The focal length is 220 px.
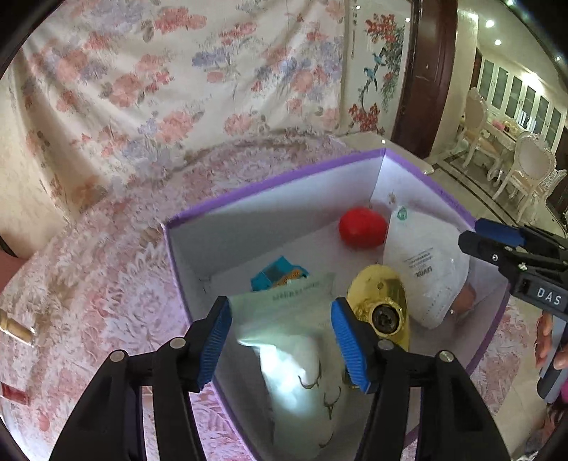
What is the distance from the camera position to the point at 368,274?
182 mm

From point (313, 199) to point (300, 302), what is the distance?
0.151 meters

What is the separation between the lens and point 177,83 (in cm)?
47.2

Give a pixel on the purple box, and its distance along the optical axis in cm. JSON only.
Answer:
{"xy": [273, 184], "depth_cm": 21.4}

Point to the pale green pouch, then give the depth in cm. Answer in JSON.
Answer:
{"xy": [294, 340], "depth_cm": 12.2}

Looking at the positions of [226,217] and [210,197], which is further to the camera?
[210,197]

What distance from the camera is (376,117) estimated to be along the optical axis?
1081 millimetres

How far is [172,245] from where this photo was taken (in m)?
0.176

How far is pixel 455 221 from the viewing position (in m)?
0.202

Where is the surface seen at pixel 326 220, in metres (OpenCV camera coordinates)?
(0.066, -0.035, 0.308)

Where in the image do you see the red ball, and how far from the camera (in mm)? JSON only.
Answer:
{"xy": [361, 226], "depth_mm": 264}

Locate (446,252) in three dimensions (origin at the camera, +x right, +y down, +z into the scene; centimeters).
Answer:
(18.8, 0.9, 19.5)

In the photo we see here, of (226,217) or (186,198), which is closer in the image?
(226,217)

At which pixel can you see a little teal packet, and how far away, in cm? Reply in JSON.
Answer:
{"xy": [277, 275], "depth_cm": 21.2}

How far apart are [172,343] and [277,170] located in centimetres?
40.1

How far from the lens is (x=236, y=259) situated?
27.1 cm

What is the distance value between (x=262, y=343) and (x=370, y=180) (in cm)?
26.7

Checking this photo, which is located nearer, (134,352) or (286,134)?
(134,352)

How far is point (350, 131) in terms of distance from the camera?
3.481 ft

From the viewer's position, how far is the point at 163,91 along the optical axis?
0.466 meters

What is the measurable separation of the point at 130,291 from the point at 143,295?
29mm

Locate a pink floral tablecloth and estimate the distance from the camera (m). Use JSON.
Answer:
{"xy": [107, 269], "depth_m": 0.285}
